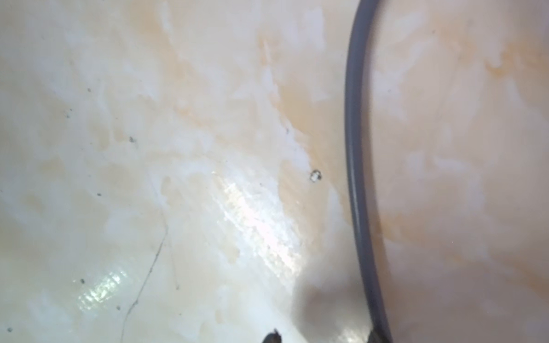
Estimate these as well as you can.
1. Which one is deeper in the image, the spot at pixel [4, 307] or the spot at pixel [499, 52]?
spot at pixel [4, 307]
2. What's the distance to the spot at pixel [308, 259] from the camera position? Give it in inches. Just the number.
3.9
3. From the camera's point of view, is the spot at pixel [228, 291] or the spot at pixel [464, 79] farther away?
spot at pixel [228, 291]
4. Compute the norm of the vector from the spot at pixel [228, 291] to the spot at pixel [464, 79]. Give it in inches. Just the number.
3.9
